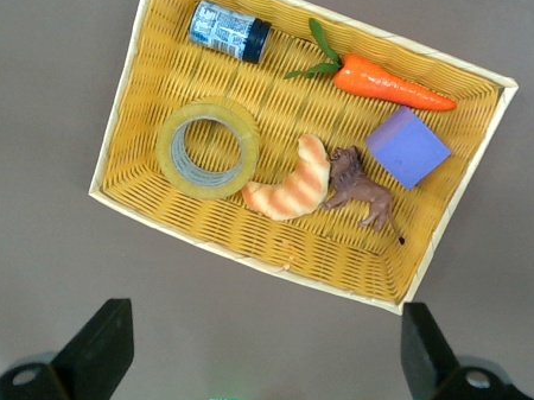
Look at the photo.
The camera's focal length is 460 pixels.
**Would you say the purple block near [402, 144] or the yellow wicker tray near [320, 251] is farther from the gripper's fingertips?**
the yellow wicker tray

**Which way, right or left, should the orange toy carrot be shifted to be centred horizontally in the image?**
left

**Going by the photo, to move the purple block near [402, 144] to where the croissant is, would you go right or left?**
left

**In this photo, is the gripper on the right or the left side of the tape?**
right

**which way does the yellow wicker tray near [320, 251] move in the image to get to the tape, up or down?**
up

